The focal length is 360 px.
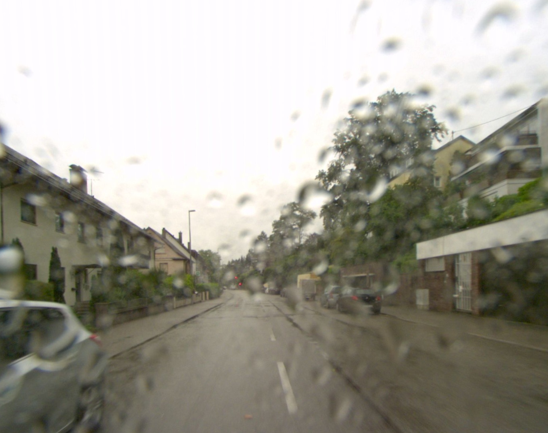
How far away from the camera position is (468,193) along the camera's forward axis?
34.0 metres

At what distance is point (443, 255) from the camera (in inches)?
709

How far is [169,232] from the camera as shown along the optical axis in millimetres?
71500

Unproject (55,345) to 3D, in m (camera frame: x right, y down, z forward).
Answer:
(-2.11, 1.23, 3.26)

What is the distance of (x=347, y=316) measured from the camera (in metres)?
17.9

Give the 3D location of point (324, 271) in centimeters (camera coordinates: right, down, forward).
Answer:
(684, 769, 5011)

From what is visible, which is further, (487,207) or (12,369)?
(487,207)

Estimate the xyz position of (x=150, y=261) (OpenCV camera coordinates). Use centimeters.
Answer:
(-1145, 419, 3301)

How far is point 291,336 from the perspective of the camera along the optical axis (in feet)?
35.7

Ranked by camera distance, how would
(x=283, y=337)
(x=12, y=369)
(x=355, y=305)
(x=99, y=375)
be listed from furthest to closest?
(x=355, y=305), (x=283, y=337), (x=99, y=375), (x=12, y=369)

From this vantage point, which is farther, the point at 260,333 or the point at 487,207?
the point at 487,207

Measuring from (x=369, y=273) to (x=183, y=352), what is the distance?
22517 millimetres

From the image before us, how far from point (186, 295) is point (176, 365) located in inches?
981

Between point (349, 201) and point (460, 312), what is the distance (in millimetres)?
44220

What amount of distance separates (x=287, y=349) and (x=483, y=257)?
10.4m

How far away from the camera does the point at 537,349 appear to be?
28.8 ft

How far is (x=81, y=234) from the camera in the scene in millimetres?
21995

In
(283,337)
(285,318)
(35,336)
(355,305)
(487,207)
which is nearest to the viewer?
(35,336)

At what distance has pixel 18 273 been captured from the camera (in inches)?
533

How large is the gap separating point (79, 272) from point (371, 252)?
30527 millimetres

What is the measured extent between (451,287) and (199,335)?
38.9ft

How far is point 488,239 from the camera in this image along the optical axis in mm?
14591

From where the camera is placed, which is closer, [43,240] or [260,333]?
[260,333]
